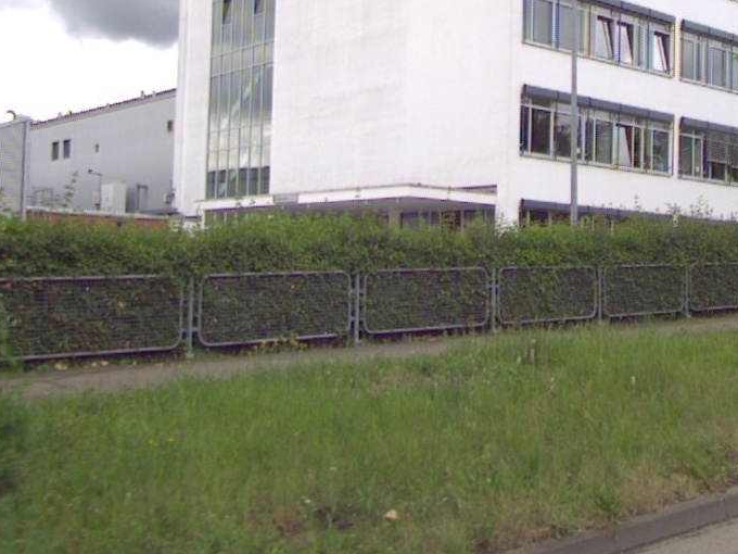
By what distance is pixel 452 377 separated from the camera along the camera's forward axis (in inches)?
299

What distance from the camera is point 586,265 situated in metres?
16.7

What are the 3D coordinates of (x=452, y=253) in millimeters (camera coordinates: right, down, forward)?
(1137, -308, 14732)

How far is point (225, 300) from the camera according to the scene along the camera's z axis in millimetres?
12334

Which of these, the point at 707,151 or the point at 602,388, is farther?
the point at 707,151

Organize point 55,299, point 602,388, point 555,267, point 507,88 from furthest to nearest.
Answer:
point 507,88, point 555,267, point 55,299, point 602,388

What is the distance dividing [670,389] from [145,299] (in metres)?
6.04

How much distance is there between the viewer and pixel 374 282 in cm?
1378

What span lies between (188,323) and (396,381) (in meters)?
5.13

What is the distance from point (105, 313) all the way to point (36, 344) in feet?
3.01

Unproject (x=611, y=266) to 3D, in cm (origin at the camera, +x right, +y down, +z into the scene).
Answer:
(382, -17, 1709)

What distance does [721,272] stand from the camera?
64.2 ft

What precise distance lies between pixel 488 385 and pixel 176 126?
47.4 meters

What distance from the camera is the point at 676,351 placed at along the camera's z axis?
30.9 feet

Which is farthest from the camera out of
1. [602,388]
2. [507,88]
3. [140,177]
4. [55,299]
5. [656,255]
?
[140,177]

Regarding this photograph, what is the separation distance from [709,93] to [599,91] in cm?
678

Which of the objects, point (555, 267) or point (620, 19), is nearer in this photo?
point (555, 267)

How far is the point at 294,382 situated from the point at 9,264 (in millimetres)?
4605

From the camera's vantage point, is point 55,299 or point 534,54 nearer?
point 55,299

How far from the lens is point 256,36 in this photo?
55.4 meters

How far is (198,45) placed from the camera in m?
51.5

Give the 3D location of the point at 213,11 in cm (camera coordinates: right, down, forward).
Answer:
(-745, -1219, 5067)

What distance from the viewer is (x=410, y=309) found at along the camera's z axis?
14279mm
